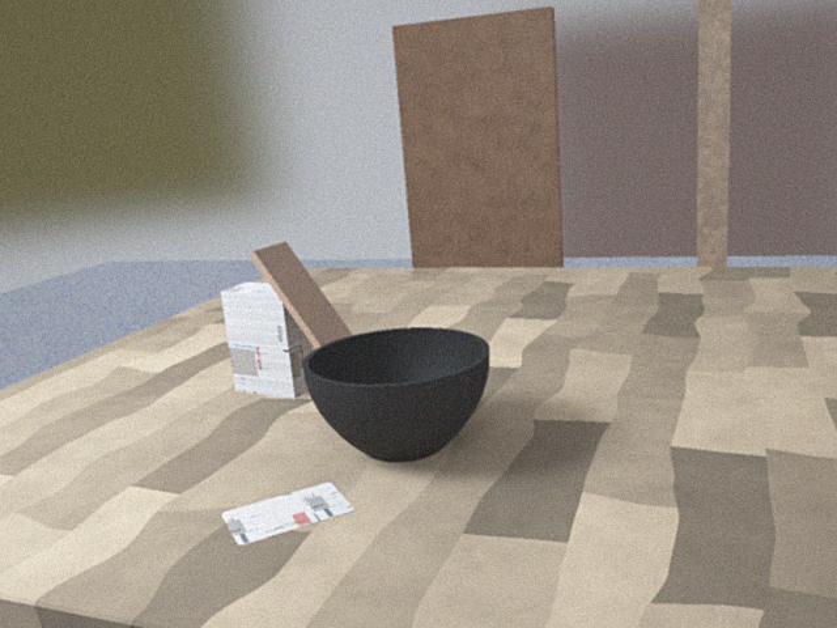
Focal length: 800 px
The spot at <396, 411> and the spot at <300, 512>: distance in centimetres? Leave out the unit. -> 10.2
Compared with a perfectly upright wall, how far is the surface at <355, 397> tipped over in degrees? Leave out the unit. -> 5
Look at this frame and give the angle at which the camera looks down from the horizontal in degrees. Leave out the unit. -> 15
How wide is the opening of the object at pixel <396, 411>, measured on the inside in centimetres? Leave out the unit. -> 14.6
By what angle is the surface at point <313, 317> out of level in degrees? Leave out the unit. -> 53
